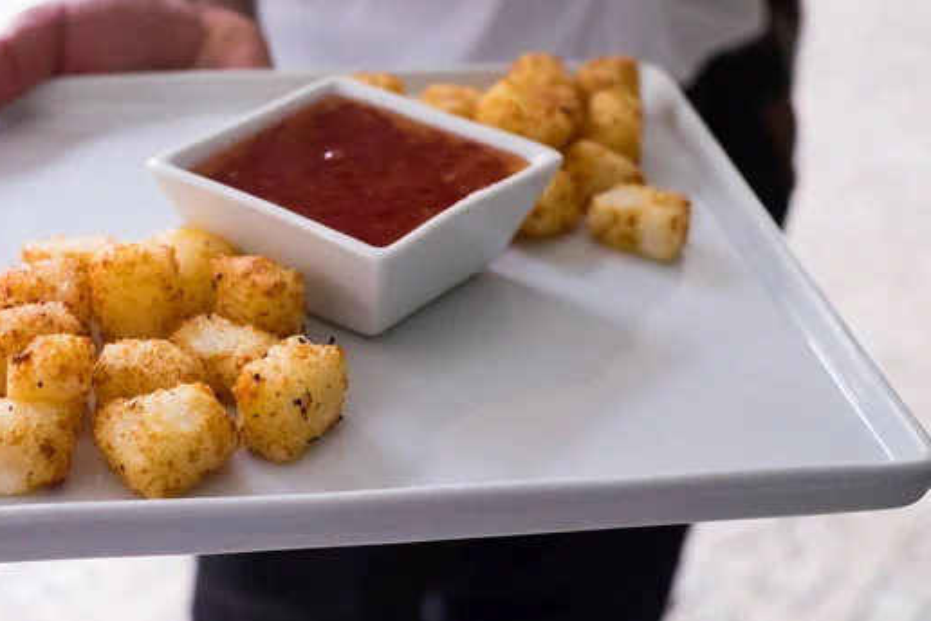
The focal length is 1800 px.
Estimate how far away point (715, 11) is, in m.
0.611
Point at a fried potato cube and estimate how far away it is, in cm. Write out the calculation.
Position in the image: (165, 439)
Edges: (96, 444), (239, 432)
Span in pixels = √((239 - 96)² + (444 - 432)²) = 144 px
True span ≈ 3.3 cm
Depth = focal length × true span / span in pixels = 1800 × 3.3 / 144 = 41.2 cm
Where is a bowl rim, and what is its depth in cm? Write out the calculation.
Position in the image: (370, 96)
Edges: (150, 157), (562, 161)
Span in pixels = √((562 - 150)² + (161 - 157)²) = 412 px
True span ≈ 11.5 cm
Depth = focal length × true span / span in pixels = 1800 × 11.5 / 412 = 50.2 cm
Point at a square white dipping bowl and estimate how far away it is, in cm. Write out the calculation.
Position in the image: (340, 255)
Edges: (163, 190), (516, 230)
Span in pixels = √((516 - 163)² + (230 - 190)²) = 355 px
True span ≈ 9.3 cm
Depth = focal length × true span / span in pixels = 1800 × 9.3 / 355 = 47.2 cm
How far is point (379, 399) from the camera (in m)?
0.445
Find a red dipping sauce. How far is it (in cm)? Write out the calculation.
Position in the image: (359, 168)
Edges: (197, 165), (518, 168)
Span in pixels = √((518 - 197)² + (168 - 165)²) = 321 px
True span ≈ 8.8 cm
Depth = focal length × true span / span in pixels = 1800 × 8.8 / 321 = 49.3 cm
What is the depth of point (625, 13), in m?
0.592
